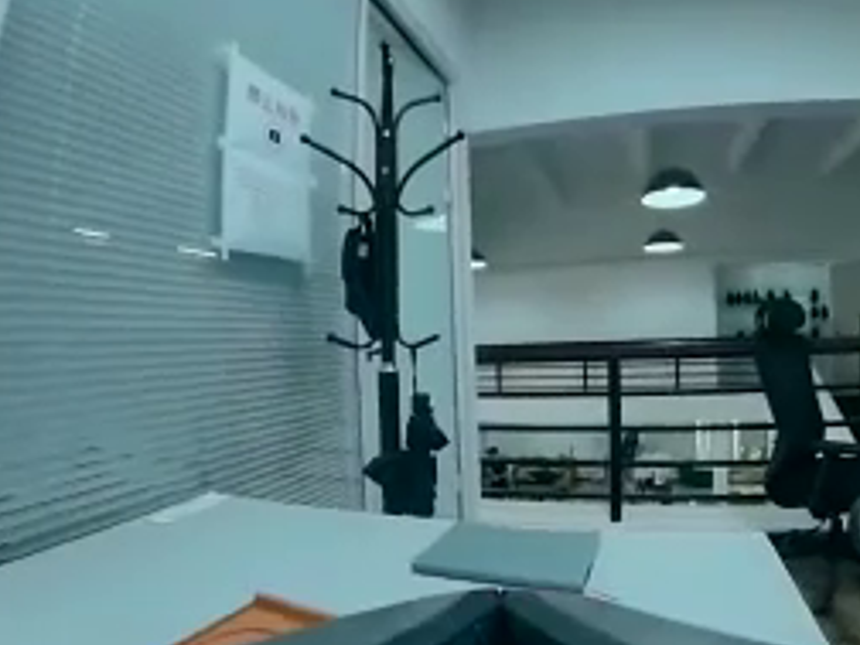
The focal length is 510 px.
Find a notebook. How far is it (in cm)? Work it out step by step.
Pixel: (510, 557)
Opposite edges: (425, 551), (595, 562)
Size in pixels = sqrt((595 - 425)^2 + (562 - 551)^2) = 170 px
Actual size ≈ 22.4 cm
Depth = focal length * actual size / size in pixels = 510 * 22.4 / 170 = 67.2 cm
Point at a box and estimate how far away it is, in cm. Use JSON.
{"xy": [213, 639], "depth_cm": 34.5}
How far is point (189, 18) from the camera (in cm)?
90.2
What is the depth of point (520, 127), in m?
2.66
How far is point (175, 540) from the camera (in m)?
0.70
